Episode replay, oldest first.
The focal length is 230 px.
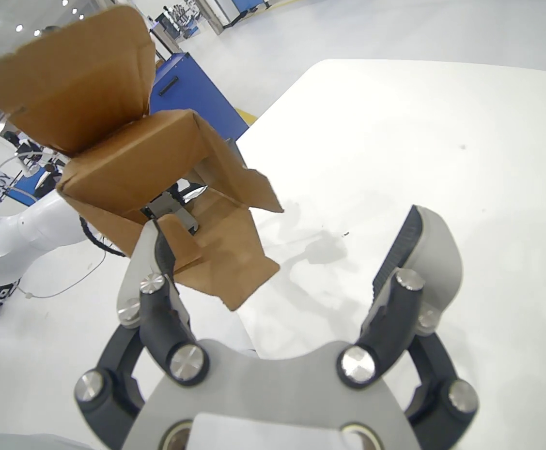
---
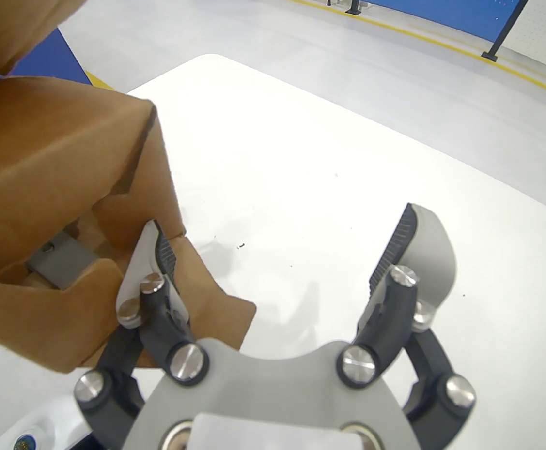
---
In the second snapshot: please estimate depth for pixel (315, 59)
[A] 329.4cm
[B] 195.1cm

[B]

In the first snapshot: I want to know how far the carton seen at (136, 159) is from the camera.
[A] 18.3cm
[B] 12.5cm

[B]

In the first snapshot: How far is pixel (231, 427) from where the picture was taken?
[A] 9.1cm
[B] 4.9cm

[B]

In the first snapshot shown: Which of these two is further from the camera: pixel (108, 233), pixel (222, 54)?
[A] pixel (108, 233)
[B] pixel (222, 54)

[B]

